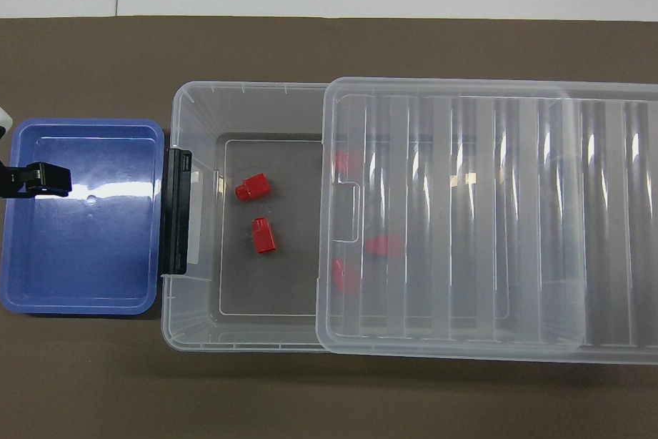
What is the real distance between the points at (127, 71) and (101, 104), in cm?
7.6
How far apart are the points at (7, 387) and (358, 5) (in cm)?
90.7
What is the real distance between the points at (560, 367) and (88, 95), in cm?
95.4
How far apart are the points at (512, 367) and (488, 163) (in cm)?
36.9
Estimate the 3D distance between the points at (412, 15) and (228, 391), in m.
0.746
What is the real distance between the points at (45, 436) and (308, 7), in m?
0.874
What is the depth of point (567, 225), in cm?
67.9
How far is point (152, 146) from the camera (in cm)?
85.7
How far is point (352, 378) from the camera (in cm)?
83.1
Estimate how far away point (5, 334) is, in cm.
83.8
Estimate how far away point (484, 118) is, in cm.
69.8
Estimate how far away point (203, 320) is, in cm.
82.8
